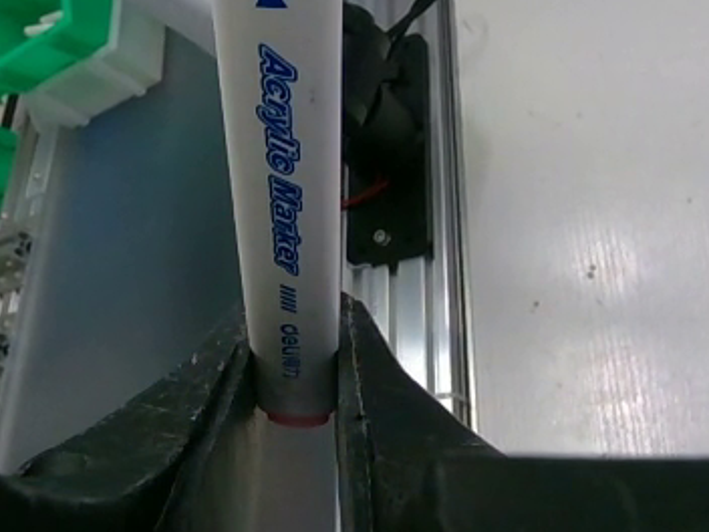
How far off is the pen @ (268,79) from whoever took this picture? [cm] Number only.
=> 8.3
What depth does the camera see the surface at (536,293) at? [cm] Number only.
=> 52.5
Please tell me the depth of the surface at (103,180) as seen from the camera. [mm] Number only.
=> 840
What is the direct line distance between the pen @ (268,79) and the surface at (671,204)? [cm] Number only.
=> 46.1
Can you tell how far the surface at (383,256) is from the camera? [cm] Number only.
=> 58.8
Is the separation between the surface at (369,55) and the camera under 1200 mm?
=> yes
